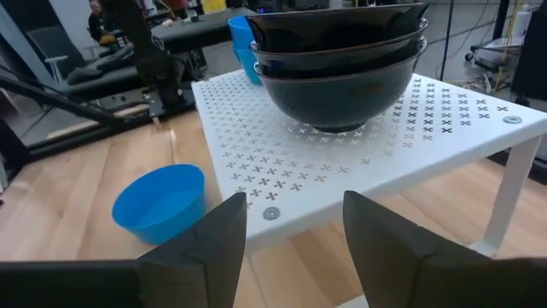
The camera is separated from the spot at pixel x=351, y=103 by 167 mm.
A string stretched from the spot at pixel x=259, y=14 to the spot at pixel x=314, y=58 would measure 41 mm.
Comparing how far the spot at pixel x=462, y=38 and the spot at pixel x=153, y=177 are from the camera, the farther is the spot at pixel x=462, y=38.
